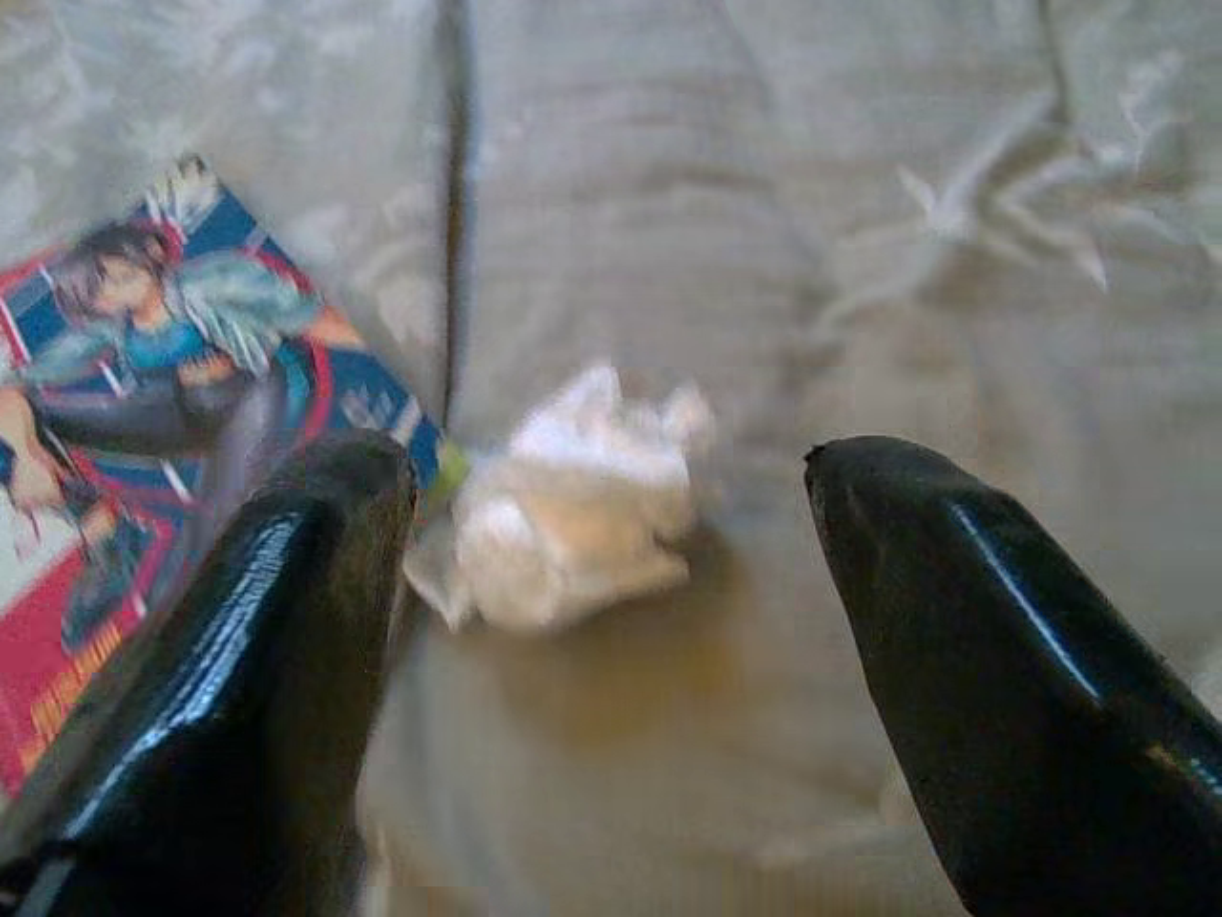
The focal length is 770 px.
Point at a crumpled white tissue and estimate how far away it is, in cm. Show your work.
Location: (573, 499)
Edge pixels: (488, 620), (702, 399)
Apparent span = √((702 - 488)² + (620 - 399)²) = 308 px
True span ≈ 8.5 cm
Depth = focal length × true span / apparent span = 770 × 8.5 / 308 = 21.2 cm
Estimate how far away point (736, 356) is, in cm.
26.8
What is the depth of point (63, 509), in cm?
23.7
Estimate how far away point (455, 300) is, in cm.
28.7
